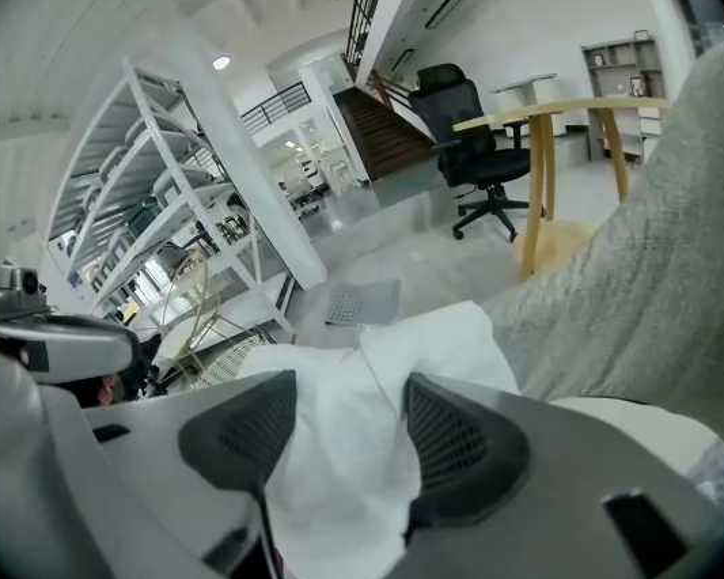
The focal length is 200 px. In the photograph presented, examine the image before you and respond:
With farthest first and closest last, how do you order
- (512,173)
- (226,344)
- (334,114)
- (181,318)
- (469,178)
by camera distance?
(334,114) > (181,318) > (226,344) > (469,178) > (512,173)

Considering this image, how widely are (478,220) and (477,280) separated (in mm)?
699

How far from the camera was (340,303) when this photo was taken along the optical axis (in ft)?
4.173

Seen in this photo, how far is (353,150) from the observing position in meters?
2.728

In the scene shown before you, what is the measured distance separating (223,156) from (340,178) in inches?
109.10

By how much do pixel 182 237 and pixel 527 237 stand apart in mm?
5455

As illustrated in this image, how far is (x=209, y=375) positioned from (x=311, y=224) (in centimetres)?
197.6

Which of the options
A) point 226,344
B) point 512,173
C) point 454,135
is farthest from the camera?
point 226,344

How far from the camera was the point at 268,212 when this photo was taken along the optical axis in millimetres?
1303

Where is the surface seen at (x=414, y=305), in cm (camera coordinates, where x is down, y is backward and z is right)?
(8.1, -103.3, 27.1)

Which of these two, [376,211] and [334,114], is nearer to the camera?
[376,211]

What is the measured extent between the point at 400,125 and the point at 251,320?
14.691 ft

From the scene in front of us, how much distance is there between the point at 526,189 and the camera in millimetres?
1421

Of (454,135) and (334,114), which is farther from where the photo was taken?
(334,114)

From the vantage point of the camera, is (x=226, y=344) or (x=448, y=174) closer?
(x=448, y=174)

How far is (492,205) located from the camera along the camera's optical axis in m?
1.172

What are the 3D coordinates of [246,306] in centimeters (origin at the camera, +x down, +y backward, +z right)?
(14.3, -147.7, -90.7)

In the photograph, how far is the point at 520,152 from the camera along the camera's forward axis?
0.884m

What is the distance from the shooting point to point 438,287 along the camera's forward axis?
1058 millimetres

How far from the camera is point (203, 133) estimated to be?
0.965 m

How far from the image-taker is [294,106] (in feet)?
15.951

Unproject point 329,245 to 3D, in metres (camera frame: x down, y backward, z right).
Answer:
(-0.368, -1.663, -0.272)

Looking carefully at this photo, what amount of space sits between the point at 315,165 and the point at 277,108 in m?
2.442
